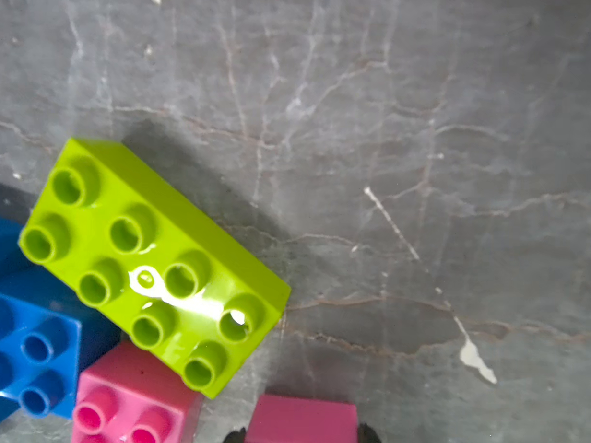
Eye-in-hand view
Assuming the lens faces north, is the blue building block located at x=39, y=335 east or west of the pink brick located at x=138, y=409? Answer: west
After a 180-degree roll of the camera about its lens axis, is the blue building block located at x=39, y=335 pictured to the left or right of the green brick located at x=147, y=261? Answer: right
